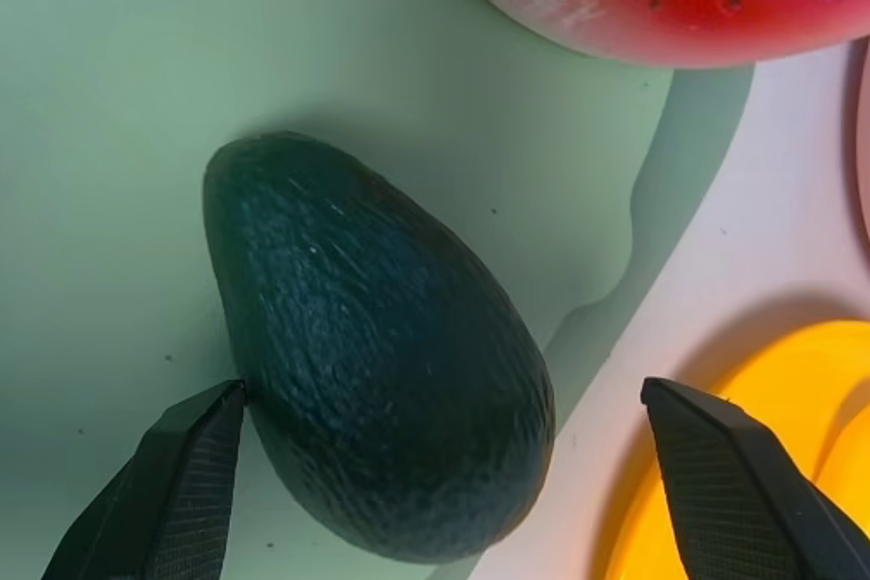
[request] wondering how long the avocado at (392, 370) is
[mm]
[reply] 88 millimetres or so.
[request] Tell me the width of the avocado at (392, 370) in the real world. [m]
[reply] About 0.054 metres, judging by the image.
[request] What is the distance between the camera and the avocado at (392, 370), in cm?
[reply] Around 12.2 centimetres.
